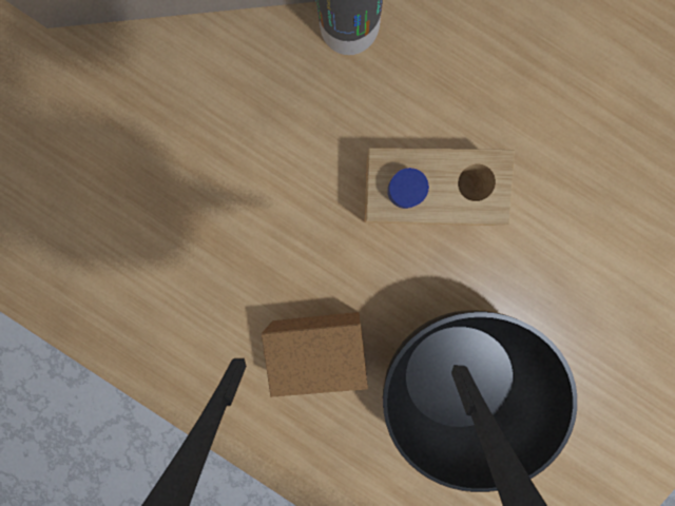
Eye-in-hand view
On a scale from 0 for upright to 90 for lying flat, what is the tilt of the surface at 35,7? about 0°
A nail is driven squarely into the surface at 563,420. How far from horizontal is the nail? about 7°
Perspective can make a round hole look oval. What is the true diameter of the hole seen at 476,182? about 0.024 m
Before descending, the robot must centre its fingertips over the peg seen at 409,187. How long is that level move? about 0.080 m
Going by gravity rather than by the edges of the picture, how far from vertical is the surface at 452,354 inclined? about 90°
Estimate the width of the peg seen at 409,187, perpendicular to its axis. about 0.024 m
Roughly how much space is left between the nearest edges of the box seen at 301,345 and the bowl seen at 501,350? about 0.011 m
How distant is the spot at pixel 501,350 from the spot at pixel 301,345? about 0.156 m
